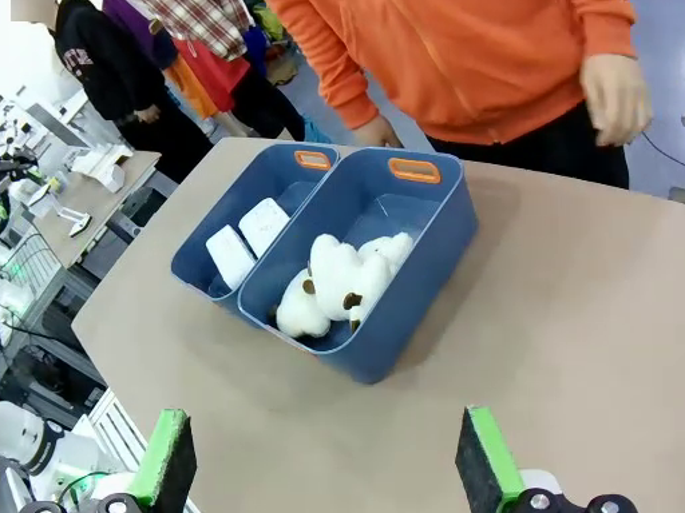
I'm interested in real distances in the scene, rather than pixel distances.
The distance of the spot at pixel [543, 55] from the spot at pixel [307, 262] is about 42.5 cm.
In camera coordinates, the spot at pixel [349, 492] has a depth of 45.9 cm.
The scene depth at the spot at pixel [680, 452] is 32.3 cm.
Looking through the camera, the spot at pixel [186, 26] is about 145.2 cm away.
The spot at pixel [673, 64] appears at a camera distance of 173.9 cm.
Seen from the camera, the spot at pixel [307, 262] lies at a depth of 65.9 cm.
Relative to the camera, the spot at pixel [202, 6] sits at a depth of 141.1 cm.
Taking depth into account, the spot at pixel [680, 452] and the spot at pixel [673, 64] are 215.4 cm apart.
